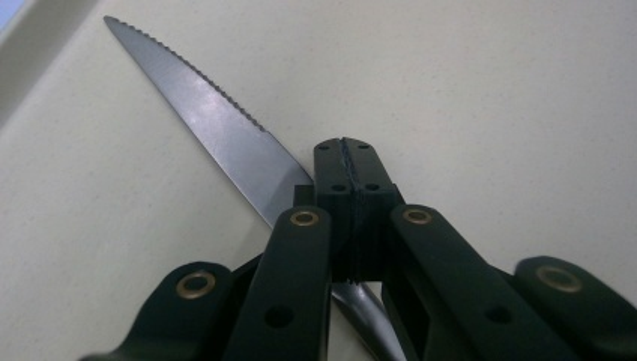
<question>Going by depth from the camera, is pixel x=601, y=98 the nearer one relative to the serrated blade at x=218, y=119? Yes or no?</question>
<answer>No</answer>
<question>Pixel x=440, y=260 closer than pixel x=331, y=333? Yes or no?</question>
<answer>Yes</answer>
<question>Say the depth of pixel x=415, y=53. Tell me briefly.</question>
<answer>Depth: 12.6 cm.</answer>
